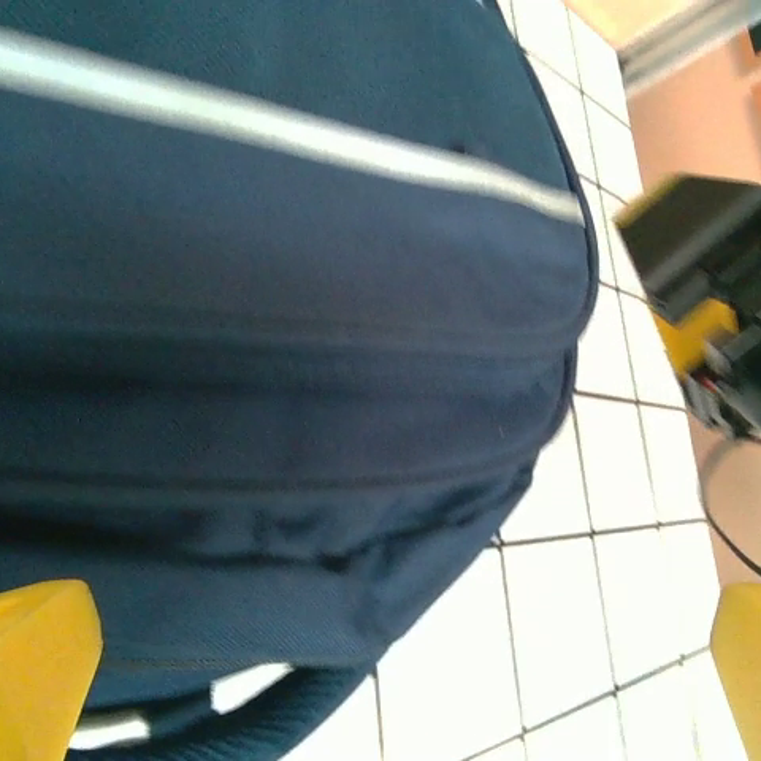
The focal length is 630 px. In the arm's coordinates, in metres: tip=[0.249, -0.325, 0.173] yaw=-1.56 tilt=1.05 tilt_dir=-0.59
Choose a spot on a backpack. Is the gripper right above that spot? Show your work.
Backpack: at (210, 317)
Where the gripper would land: (179, 608)
Gap right in the image ≈ -0.013 m (as if seen from straight overhead; perspective puts the point's pixel right of the landing spot)
Gap up in the image ≈ 0.059 m
Image right, in the arm's axes = (cos(yaw), sin(yaw)) = (cos(-1.56), sin(-1.56)) = (0.011, -1.000)
Image up, in the arm's axes = (-sin(yaw), cos(yaw)) = (1.000, 0.011)
Move = gap right × image right + gap up × image up = -0.013 × (0.011, -1.000) + 0.059 × (1.000, 0.011) = (0.059, 0.014) m
New position = tip + move = (0.249, -0.325) + (0.059, 0.014) = (0.308, -0.311) m
Distance to move = √(0.059² + 0.014²) = 0.061 m
Lined up (within 0.02 m)? 0.061 ≥ 0.02, so no
